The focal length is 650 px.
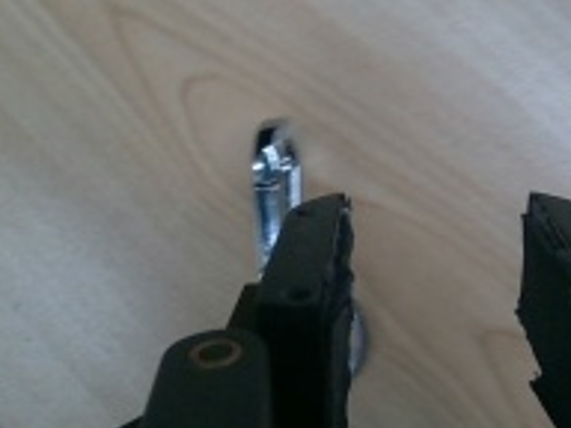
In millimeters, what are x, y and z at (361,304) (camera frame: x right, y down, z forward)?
(19, 23, 160)

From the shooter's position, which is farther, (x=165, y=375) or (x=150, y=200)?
(x=150, y=200)

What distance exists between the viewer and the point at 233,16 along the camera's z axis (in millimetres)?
172

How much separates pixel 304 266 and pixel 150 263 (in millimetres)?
97

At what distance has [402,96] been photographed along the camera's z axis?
16.1 centimetres

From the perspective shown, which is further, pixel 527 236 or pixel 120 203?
pixel 120 203

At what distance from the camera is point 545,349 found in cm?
8.9

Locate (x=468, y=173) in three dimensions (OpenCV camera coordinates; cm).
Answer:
(4.5, -1.0, 15.6)

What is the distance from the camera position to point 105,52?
0.180 meters

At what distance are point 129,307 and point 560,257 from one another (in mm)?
120

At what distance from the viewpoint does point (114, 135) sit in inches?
7.00

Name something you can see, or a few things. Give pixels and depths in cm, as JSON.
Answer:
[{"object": "clip", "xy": [272, 185], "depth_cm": 16.4}]

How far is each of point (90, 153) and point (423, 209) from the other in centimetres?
8.9

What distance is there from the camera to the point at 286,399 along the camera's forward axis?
0.078 metres

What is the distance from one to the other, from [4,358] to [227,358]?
13.0 cm

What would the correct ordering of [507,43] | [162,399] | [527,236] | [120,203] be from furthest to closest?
[120,203] → [507,43] → [527,236] → [162,399]

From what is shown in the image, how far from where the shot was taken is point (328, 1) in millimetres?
166

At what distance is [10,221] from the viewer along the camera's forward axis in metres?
0.183
